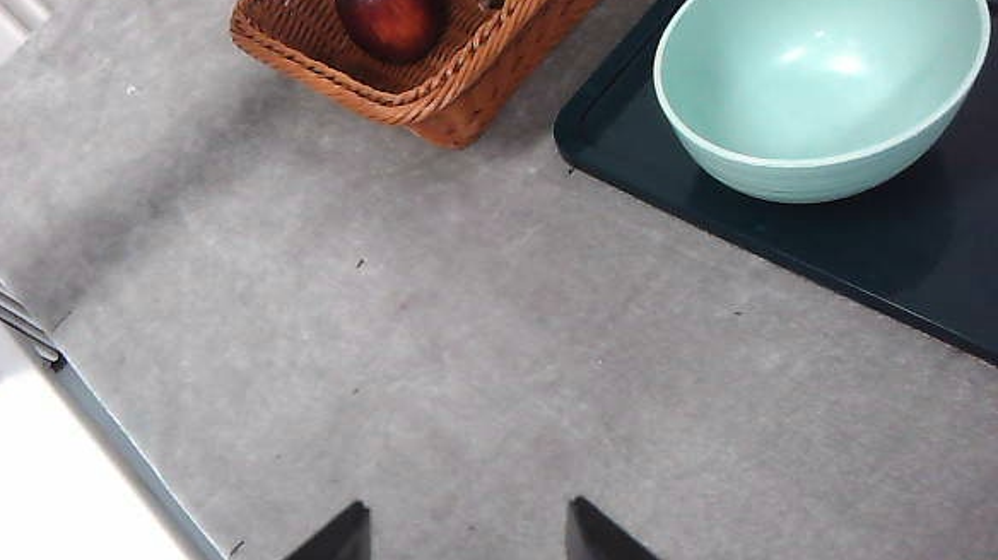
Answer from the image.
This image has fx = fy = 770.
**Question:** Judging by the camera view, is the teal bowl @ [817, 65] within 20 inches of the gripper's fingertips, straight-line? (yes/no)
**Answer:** Yes

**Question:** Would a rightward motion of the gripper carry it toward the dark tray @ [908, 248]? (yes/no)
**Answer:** Yes

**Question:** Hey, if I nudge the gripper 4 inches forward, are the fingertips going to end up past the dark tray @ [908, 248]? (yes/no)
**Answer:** No

